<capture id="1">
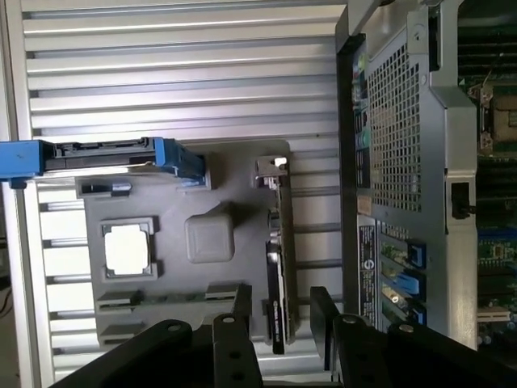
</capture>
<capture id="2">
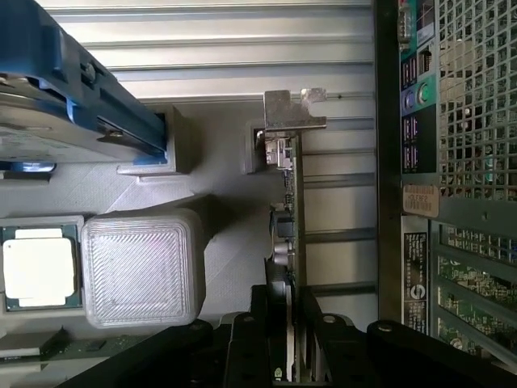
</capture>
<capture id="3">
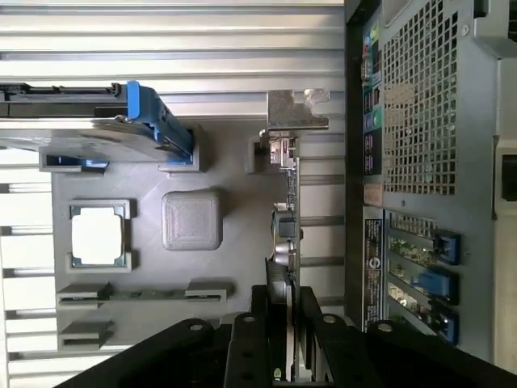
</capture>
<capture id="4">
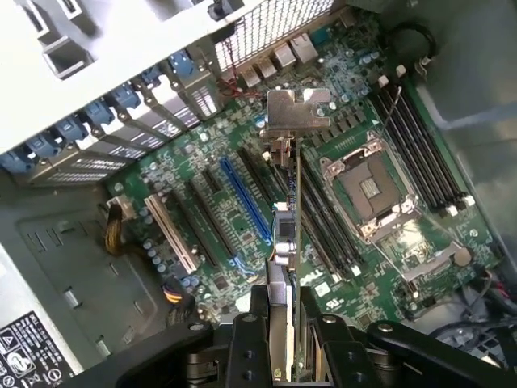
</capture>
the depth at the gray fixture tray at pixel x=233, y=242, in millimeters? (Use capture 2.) 220 mm.
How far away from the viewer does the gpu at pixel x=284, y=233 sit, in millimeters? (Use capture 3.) 144 mm.
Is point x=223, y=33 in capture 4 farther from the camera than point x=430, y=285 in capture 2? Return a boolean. False
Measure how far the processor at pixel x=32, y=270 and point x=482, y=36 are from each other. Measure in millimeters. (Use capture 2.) 271 mm.
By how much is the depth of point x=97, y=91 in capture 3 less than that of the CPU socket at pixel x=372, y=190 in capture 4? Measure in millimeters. 186 mm.
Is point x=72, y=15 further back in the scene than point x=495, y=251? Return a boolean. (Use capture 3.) True
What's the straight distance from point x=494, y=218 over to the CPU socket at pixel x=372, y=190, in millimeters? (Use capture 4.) 124 mm.
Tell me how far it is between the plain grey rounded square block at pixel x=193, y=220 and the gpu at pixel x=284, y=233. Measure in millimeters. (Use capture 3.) 45 mm.
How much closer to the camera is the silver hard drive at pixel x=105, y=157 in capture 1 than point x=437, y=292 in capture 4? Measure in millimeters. 153 mm.
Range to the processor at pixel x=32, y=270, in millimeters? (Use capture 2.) 195 mm.
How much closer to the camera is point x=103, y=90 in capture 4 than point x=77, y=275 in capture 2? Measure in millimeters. 33 mm.
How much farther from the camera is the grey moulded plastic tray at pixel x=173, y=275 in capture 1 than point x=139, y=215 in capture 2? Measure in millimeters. 251 mm.
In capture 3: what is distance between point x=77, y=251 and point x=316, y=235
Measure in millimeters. 214 mm.
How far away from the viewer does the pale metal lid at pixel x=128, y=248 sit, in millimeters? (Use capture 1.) 316 mm.
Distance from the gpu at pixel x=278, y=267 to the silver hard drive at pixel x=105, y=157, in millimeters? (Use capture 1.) 154 mm.
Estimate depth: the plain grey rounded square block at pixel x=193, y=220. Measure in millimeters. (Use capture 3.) 154 mm.
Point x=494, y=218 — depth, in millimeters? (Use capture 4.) 315 mm.
